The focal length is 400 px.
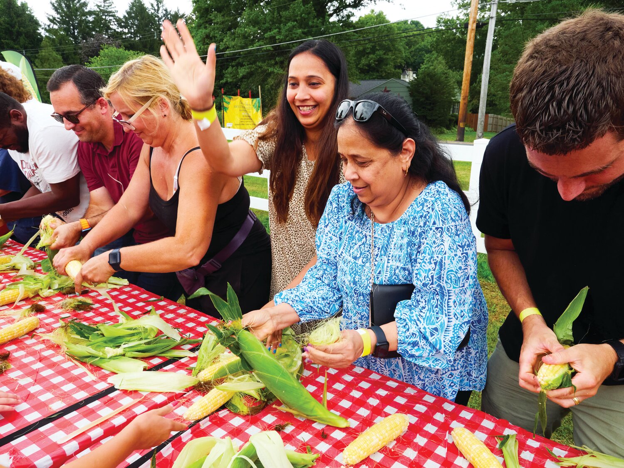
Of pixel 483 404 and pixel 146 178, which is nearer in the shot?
pixel 483 404

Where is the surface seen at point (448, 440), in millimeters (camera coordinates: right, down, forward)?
(488, 739, 1435)

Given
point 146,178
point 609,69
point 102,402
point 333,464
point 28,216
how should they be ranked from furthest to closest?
1. point 28,216
2. point 146,178
3. point 102,402
4. point 333,464
5. point 609,69

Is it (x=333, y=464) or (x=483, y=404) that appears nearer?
(x=333, y=464)

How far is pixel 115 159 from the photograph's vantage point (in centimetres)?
318

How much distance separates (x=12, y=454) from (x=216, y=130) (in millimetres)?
1645

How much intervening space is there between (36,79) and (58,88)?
6.93 meters

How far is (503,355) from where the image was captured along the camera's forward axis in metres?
2.12

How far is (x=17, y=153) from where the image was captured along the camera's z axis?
3.68 m

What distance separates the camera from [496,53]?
2922cm

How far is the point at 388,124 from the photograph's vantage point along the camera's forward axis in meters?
1.71

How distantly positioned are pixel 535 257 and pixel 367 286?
731mm

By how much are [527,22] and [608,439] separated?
112ft

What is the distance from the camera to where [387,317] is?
5.78 ft

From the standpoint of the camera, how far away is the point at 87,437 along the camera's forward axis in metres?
1.40

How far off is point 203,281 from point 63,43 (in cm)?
6483

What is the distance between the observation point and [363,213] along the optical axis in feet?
6.35

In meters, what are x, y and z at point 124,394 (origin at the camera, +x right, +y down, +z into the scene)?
(-0.77, 0.66, 1.65)

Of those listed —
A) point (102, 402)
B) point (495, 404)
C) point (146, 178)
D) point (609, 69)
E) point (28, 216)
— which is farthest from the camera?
point (28, 216)

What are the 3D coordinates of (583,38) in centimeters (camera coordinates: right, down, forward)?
(75, -54, 111)

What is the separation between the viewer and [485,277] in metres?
5.36

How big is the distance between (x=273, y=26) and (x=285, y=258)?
98.2 ft

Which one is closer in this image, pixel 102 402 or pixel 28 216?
pixel 102 402
